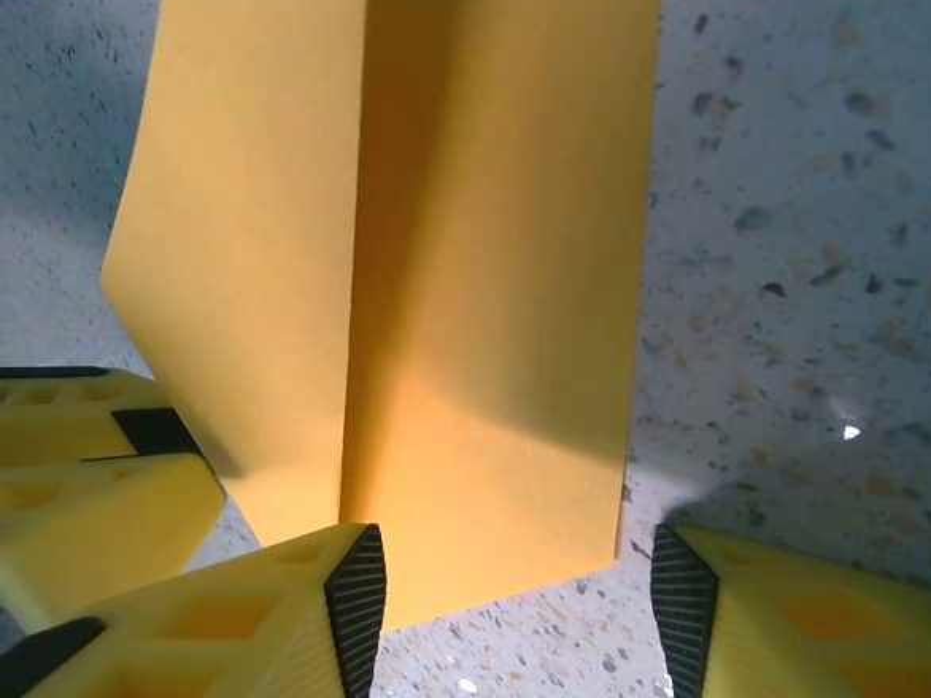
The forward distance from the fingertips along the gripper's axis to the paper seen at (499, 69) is 2.0 centimetres.
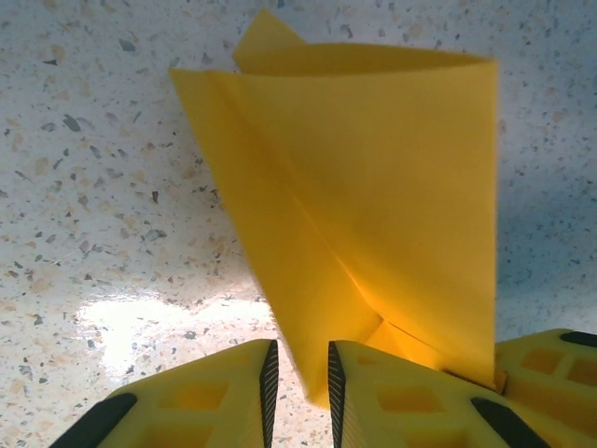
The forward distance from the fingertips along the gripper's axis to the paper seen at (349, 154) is 1.8 centimetres.
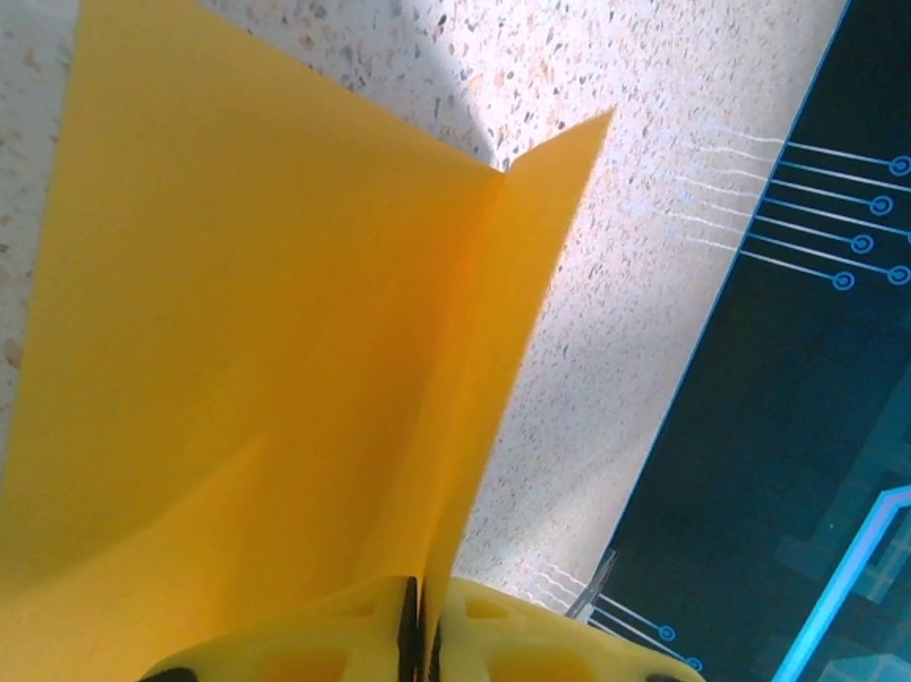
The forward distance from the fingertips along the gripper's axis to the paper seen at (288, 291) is 3.1 centimetres.
